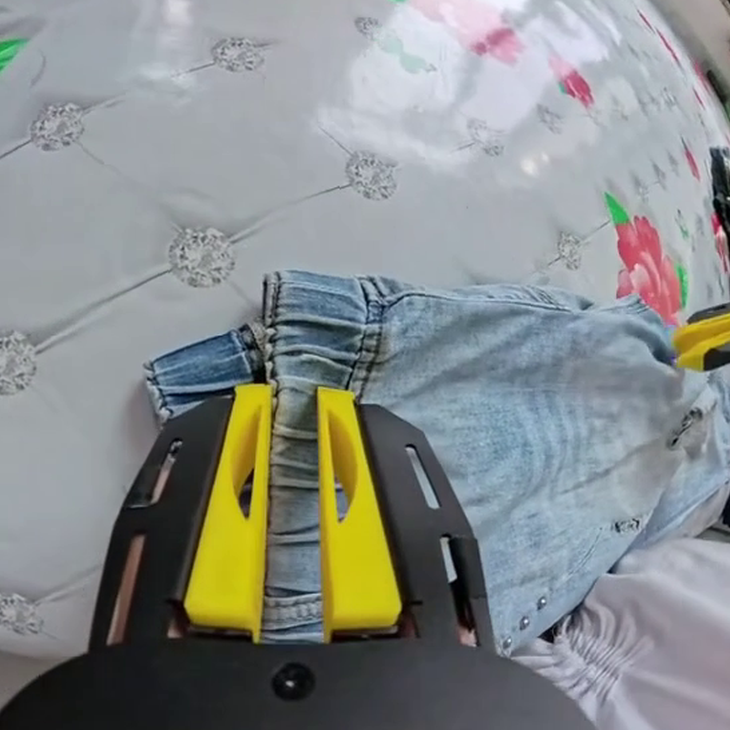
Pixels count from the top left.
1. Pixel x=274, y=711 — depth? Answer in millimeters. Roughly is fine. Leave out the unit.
38
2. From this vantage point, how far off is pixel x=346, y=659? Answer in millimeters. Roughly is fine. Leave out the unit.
47
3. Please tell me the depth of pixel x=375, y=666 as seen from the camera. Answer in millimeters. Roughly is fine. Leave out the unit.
47
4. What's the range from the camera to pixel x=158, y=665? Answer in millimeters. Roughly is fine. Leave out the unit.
39
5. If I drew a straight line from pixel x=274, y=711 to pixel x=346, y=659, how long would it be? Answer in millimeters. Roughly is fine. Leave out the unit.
14
